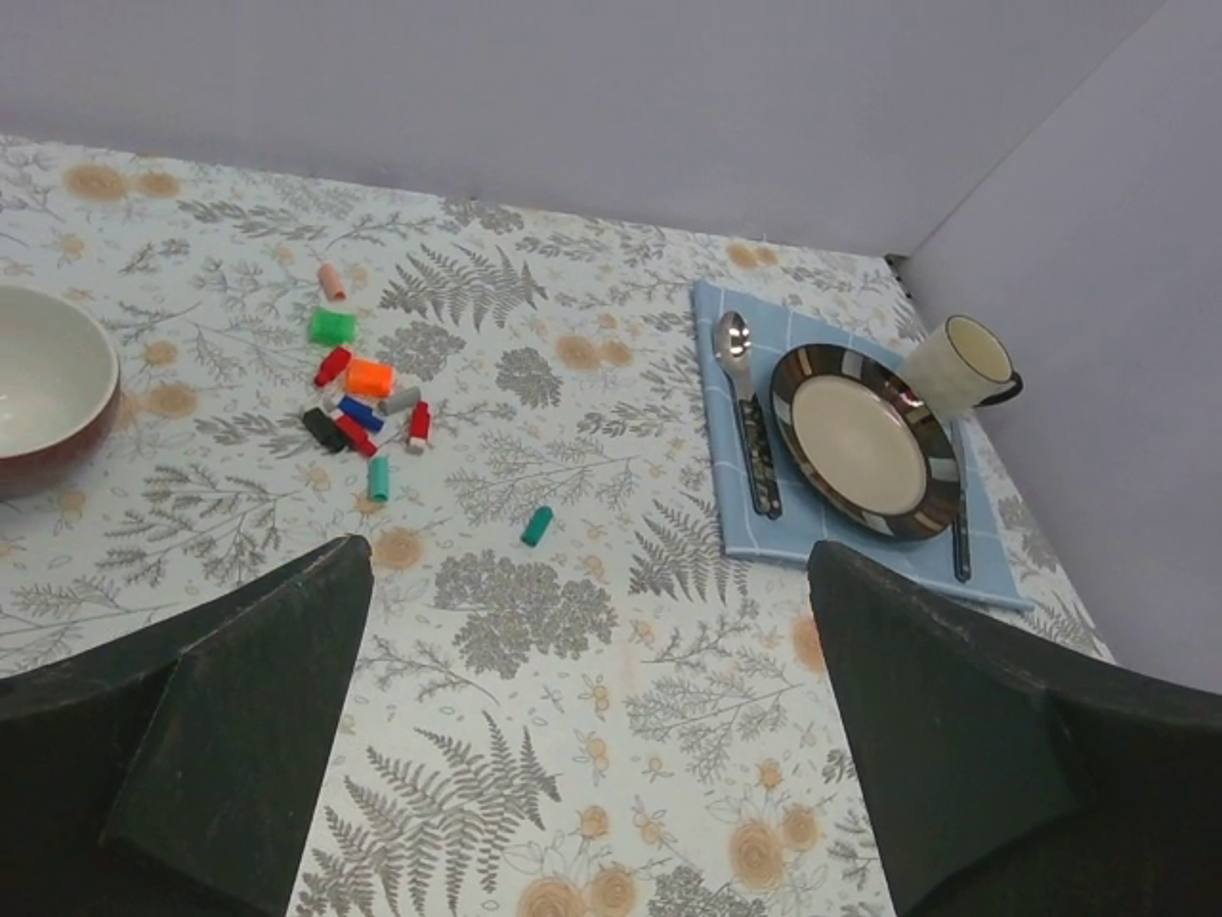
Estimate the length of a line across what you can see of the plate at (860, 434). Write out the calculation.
Real span ≈ 22.2 cm
Edges: (782, 357), (949, 525)
Span in pixels = √((949 − 782)² + (525 − 357)²) = 237 px
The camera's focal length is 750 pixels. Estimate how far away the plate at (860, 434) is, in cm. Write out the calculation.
Distance = focal length × real span / span in pixels = 750 × 22.2 / 237 = 70.3 cm
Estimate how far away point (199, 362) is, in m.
0.508
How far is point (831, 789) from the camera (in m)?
0.533
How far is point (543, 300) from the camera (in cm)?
67.4
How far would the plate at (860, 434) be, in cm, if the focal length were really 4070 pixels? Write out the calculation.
Distance = focal length × real span / span in pixels = 4070 × 22.2 / 237 = 381.2 cm
